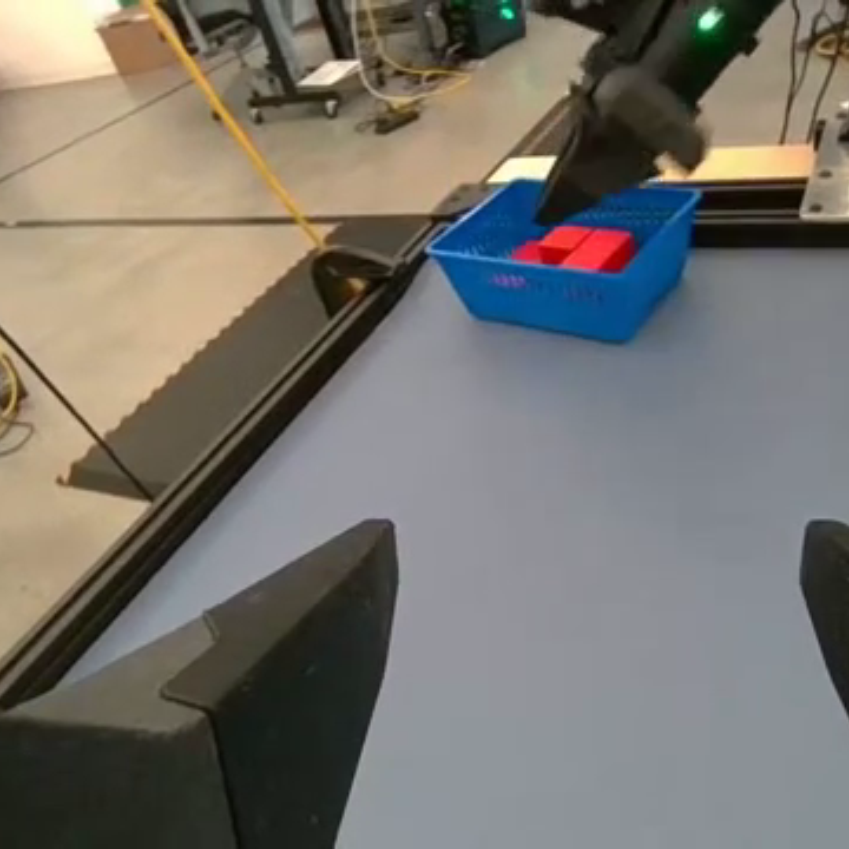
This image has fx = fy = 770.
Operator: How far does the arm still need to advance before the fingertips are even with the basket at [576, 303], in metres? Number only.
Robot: 0.373
